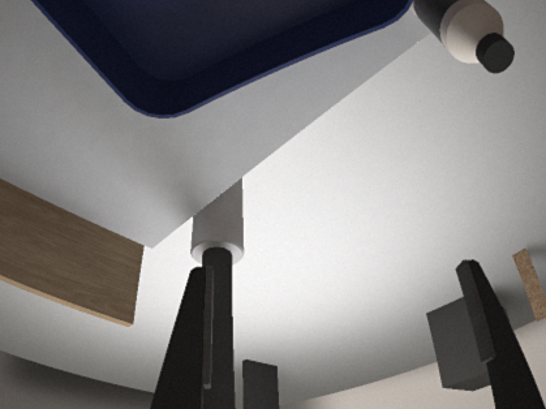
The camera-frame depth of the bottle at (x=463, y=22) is 25.3 cm.
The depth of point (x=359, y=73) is 39.8 cm.
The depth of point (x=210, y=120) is 43.5 cm.
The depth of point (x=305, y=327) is 268.0 cm.
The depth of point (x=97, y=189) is 50.8 cm.
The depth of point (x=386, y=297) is 238.1 cm.
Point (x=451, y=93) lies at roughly 117.5 cm from the camera.
